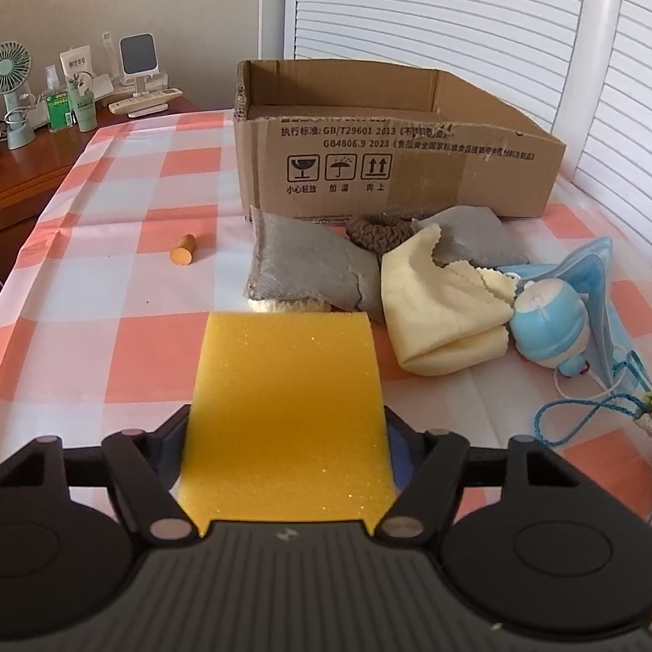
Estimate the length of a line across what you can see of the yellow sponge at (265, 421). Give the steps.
True span ≈ 6.2 cm
Endpoints: (189, 422), (384, 420)
Apparent span = √((384 − 189)² + (422 − 420)²) = 195 px
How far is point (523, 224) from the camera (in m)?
0.281
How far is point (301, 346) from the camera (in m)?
0.140
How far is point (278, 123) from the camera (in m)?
0.208
